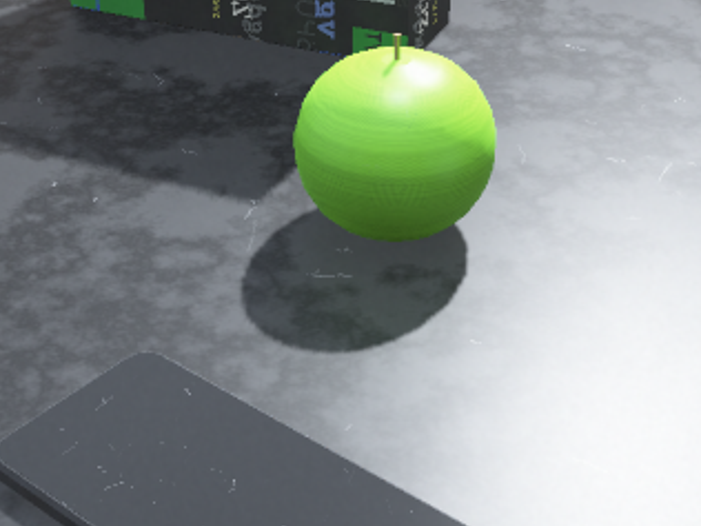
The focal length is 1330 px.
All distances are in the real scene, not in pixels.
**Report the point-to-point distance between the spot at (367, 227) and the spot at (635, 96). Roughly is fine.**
191 millimeters

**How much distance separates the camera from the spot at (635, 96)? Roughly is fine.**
630 millimeters

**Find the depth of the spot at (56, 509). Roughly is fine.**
391 millimeters

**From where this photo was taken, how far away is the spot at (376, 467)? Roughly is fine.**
419 millimeters

